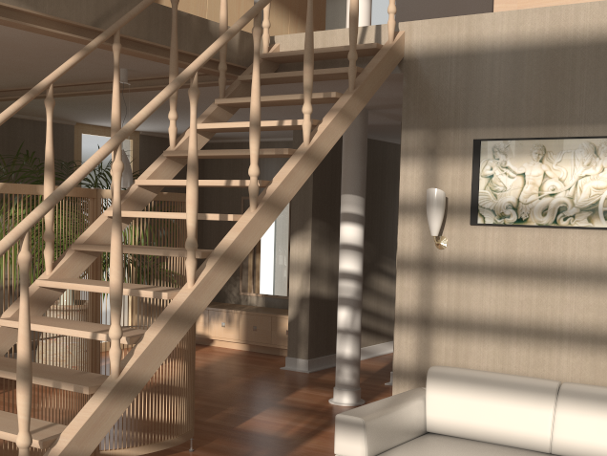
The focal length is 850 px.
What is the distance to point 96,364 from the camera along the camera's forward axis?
484 cm

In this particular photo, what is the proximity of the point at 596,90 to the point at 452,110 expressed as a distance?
2.74ft

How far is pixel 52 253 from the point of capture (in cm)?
422

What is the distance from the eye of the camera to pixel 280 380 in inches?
308

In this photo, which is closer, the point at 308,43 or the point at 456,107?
the point at 308,43

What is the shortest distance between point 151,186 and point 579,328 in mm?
2462

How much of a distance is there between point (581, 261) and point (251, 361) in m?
4.91

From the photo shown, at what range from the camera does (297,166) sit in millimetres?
4255

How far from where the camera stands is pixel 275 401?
22.6 feet

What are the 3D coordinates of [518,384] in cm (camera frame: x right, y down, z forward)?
(110, 80, 423)

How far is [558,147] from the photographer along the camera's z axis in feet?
14.9

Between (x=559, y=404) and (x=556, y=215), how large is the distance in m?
1.06

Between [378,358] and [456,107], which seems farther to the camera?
[378,358]

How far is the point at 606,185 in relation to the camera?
4394 millimetres

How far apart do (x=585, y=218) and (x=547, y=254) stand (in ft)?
0.95

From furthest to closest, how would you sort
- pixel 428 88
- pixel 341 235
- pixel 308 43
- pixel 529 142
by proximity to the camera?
pixel 341 235, pixel 428 88, pixel 529 142, pixel 308 43

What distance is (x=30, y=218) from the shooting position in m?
3.00

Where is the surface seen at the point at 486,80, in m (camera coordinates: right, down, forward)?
(1.04, -0.83, 4.81)

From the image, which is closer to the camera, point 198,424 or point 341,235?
point 198,424

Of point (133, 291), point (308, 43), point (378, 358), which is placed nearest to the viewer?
point (133, 291)

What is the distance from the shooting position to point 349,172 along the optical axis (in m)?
6.82

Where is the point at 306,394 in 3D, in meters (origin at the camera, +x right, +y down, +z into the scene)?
(0.03, 1.43, 7.22)

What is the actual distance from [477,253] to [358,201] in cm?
211
